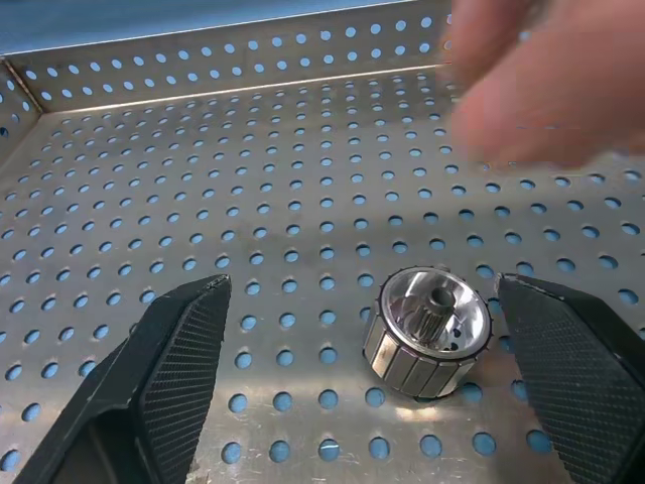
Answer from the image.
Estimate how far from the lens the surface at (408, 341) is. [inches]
4.6 in.
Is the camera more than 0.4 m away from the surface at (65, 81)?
No
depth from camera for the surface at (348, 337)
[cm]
I'd say 15.1 cm.
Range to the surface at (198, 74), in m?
About 0.268 m from the camera.
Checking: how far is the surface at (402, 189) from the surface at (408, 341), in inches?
Straight line: 3.9 in.
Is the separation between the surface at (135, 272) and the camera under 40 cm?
Yes
